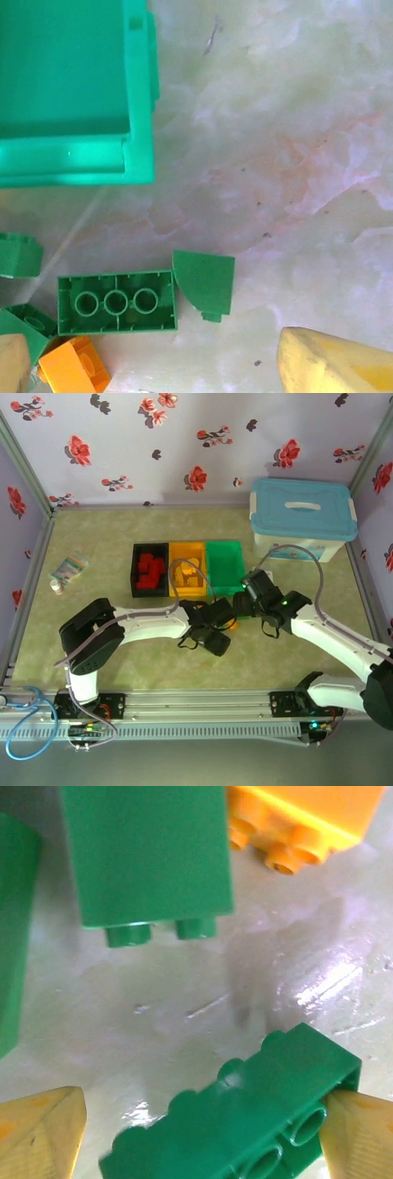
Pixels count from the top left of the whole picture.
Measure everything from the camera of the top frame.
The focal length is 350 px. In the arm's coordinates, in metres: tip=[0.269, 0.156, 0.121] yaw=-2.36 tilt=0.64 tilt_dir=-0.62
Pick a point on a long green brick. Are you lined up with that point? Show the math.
Long green brick: pixel (116, 302)
Going straight down, the gripper lands at: (174, 315)
Offset right in the image ≈ -0.032 m
Offset up in the image ≈ 0.006 m
Image right, in the arm's axes = (cos(yaw), sin(yaw)) = (cos(-2.36), sin(-2.36)) = (-0.710, -0.704)
Image up, in the arm's axes = (-sin(yaw), cos(yaw)) = (0.704, -0.710)
Move = offset right · image right + offset up · image up = -0.032 · (-0.710, -0.704) + 0.006 · (0.704, -0.710) = (0.027, 0.018) m
New position = tip + move = (0.269, 0.156) + (0.027, 0.018) = (0.296, 0.174) m
Length of the move = √(0.027² + 0.018²) = 0.032 m
Lined up (within 0.02 m)? 0.032 ≥ 0.02, so no
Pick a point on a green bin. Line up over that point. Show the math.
Green bin: pixel (140, 106)
Going straight down, the gripper lands at: (174, 315)
Offset right in the image ≈ -0.009 m
Offset up in the image ≈ 0.096 m
Image right, in the arm's axes = (cos(yaw), sin(yaw)) = (cos(-2.36), sin(-2.36)) = (-0.710, -0.704)
Image up, in the arm's axes = (-sin(yaw), cos(yaw)) = (0.704, -0.710)
Move = offset right · image right + offset up · image up = -0.009 · (-0.710, -0.704) + 0.096 · (0.704, -0.710) = (0.074, -0.062) m
New position = tip + move = (0.269, 0.156) + (0.074, -0.062) = (0.343, 0.094) m
Length of the move = √(0.074² + (-0.062)²) = 0.097 m
Lined up before moving (within 0.02 m)? 0.097 ≥ 0.02, so no
